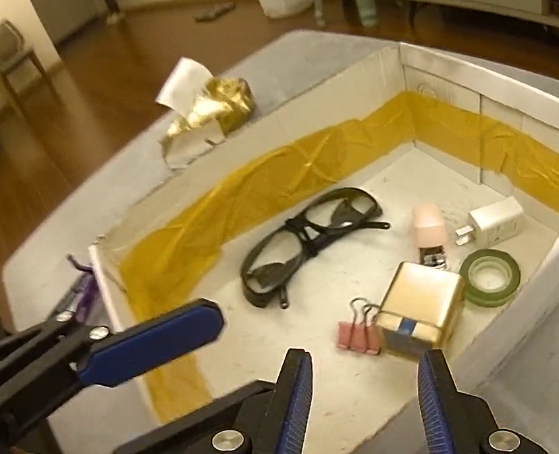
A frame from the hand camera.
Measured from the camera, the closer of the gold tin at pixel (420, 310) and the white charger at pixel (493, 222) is the gold tin.
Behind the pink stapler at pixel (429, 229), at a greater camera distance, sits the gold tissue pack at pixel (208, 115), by 214 millimetres.
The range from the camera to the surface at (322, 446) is 252 millimetres.
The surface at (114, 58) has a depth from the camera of 3088 millimetres.
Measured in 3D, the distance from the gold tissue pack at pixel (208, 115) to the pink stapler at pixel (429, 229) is 324 millimetres.
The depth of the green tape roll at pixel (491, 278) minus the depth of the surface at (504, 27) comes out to -1200 millimetres.
